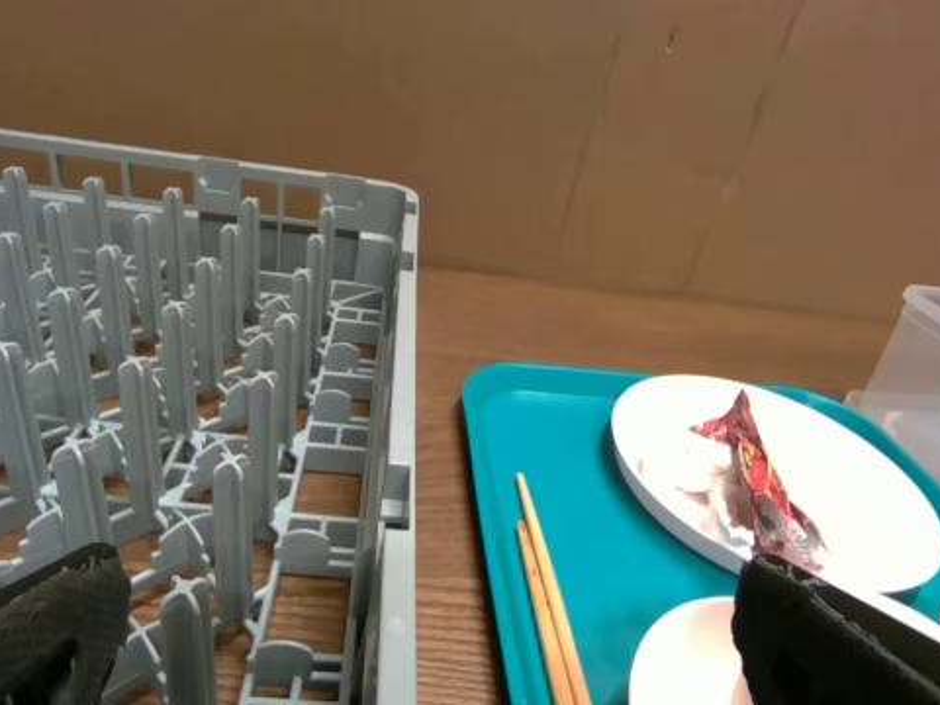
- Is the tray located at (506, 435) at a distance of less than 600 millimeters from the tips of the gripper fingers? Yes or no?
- yes
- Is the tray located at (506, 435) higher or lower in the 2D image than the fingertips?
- higher
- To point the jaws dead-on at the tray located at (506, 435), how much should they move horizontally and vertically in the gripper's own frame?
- right 45 millimeters, then down 149 millimeters
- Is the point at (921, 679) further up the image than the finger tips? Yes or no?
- no
